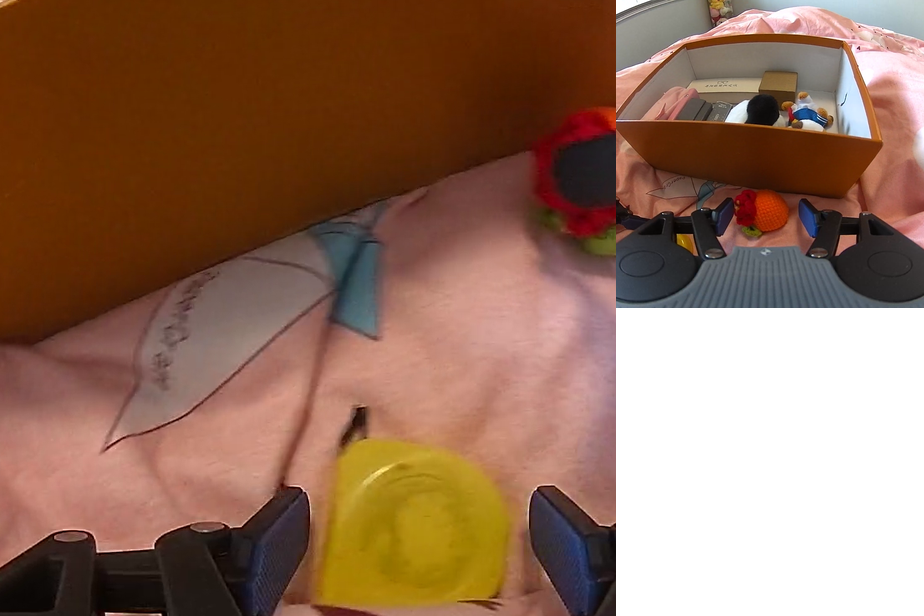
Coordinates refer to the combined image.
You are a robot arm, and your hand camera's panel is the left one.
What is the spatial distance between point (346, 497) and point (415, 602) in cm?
2.8

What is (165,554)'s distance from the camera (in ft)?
0.296

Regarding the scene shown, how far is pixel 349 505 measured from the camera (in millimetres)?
131

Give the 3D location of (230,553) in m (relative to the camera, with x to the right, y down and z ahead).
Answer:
(-0.014, 0.040, 0.097)

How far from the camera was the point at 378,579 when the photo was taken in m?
0.126

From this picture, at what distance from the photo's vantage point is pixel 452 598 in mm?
126

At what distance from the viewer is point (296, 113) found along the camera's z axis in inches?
5.69

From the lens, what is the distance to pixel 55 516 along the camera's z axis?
5.78 inches

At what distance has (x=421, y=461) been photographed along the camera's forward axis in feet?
0.449

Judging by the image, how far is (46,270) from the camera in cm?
15.1

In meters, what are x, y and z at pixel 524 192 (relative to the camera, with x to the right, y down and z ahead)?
(0.070, -0.039, 0.196)

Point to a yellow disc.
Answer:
(418,530)

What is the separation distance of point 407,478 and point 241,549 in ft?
0.166

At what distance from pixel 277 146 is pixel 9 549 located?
121 mm
